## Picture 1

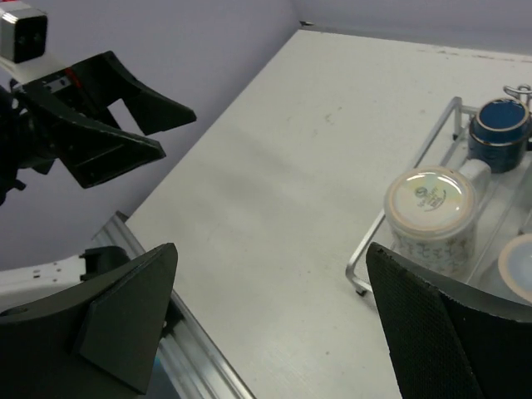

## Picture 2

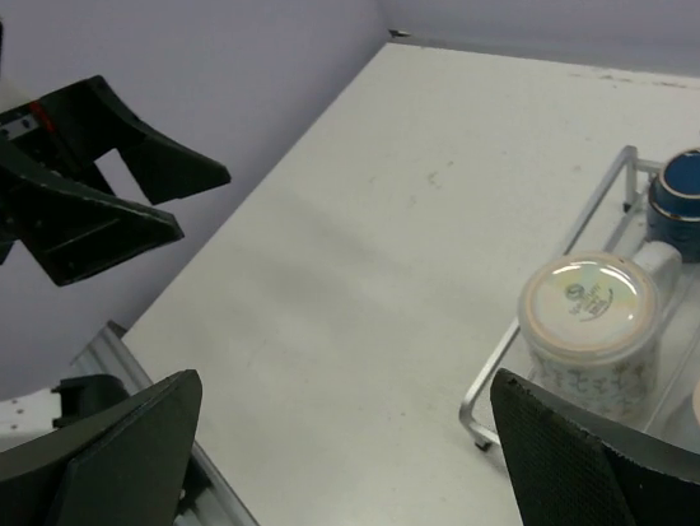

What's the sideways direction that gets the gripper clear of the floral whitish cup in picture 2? left
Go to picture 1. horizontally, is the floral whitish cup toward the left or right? right
